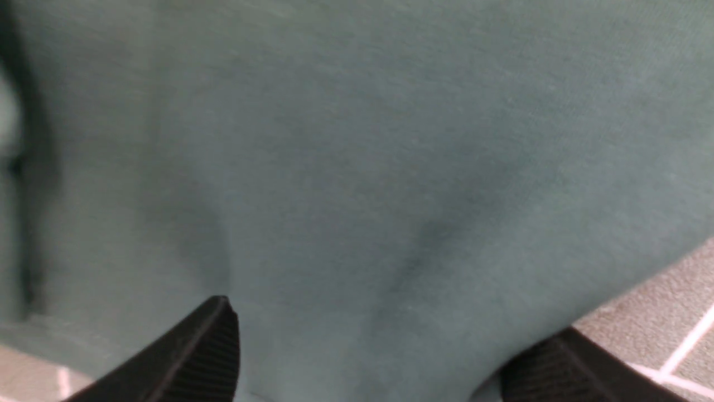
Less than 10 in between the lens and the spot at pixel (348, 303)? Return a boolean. True
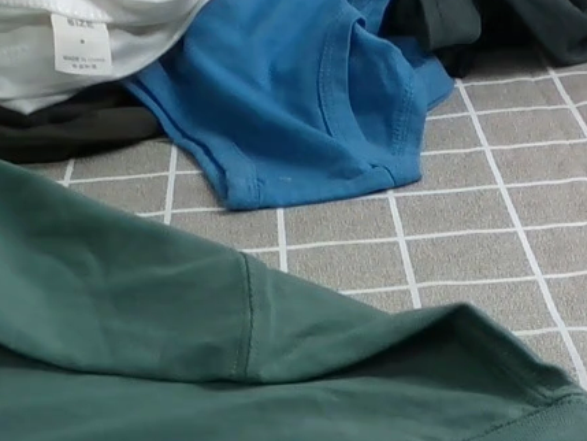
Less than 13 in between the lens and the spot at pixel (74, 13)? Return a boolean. False
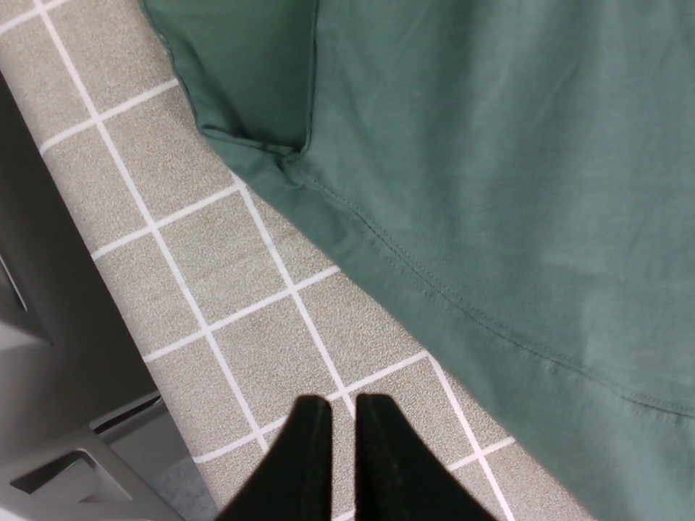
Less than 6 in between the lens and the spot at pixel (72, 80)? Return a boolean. False
